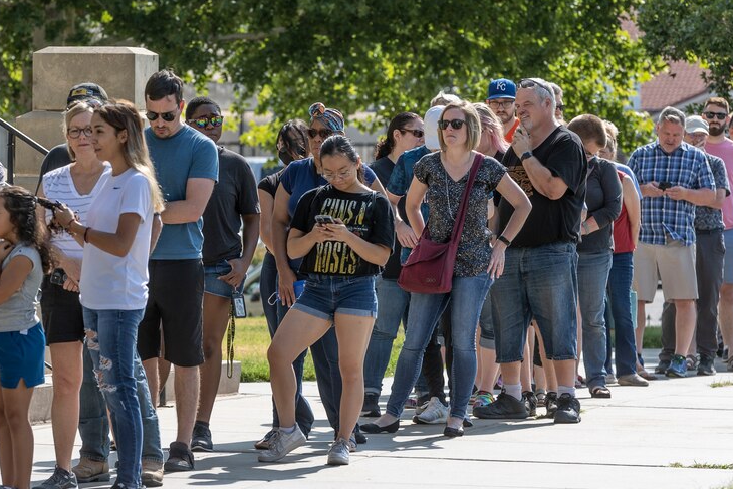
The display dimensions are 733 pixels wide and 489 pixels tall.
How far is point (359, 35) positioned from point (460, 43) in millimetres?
2631

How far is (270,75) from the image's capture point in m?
57.6

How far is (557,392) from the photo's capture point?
19.0 meters

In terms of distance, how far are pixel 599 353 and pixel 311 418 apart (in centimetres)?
508

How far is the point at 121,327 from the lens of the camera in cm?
1265

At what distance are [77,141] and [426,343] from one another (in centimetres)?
433

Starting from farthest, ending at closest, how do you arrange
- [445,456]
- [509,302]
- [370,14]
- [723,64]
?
1. [370,14]
2. [723,64]
3. [509,302]
4. [445,456]

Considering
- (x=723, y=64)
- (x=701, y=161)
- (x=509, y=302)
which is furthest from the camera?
(x=723, y=64)

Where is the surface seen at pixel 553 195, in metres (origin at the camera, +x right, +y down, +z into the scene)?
(1.17, -0.31, 18.32)

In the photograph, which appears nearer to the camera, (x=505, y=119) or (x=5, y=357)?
(x=5, y=357)

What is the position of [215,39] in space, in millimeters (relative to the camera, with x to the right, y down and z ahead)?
(-2885, -3910, 55931)

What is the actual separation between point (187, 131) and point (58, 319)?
5.60 ft

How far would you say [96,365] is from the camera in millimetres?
12917

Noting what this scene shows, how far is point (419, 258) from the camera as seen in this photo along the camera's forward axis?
17345mm

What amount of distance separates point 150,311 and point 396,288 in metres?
4.15

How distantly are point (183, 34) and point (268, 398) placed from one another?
31.6m

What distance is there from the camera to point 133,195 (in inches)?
494

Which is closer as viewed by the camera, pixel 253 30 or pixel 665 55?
pixel 665 55

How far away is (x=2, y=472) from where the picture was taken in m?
13.2

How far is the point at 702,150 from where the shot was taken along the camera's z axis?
973 inches

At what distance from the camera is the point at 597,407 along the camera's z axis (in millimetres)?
20224

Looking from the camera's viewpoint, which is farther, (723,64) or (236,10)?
(236,10)

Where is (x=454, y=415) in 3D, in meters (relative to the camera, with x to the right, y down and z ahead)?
(0.52, 1.01, 17.41)
